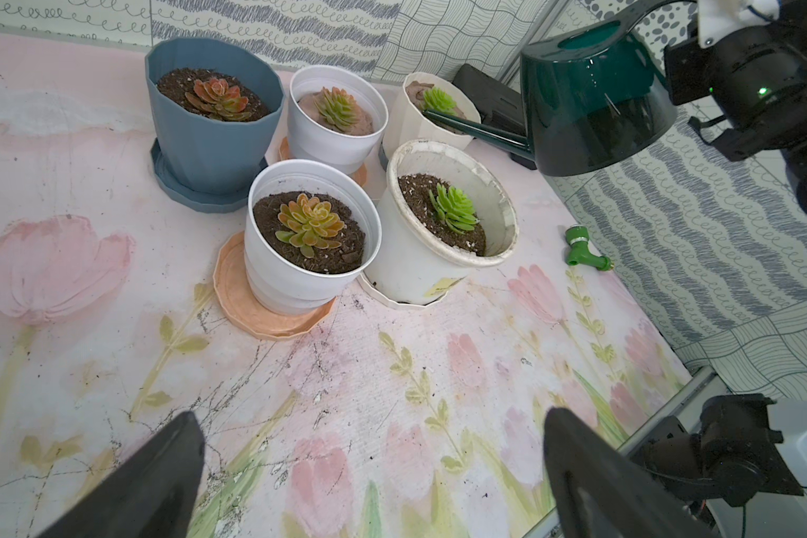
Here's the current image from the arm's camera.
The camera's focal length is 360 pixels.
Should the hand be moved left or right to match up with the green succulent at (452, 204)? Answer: Right for the green succulent at (452, 204).
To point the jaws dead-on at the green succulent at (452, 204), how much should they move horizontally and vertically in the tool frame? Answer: Move the gripper 92 mm to the right and 76 mm down.
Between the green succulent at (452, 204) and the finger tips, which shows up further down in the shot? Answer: In the shot, the finger tips appear further down.
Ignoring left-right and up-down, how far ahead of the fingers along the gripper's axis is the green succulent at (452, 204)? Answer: About 320 mm, forward only.
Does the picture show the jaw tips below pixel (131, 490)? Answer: No.
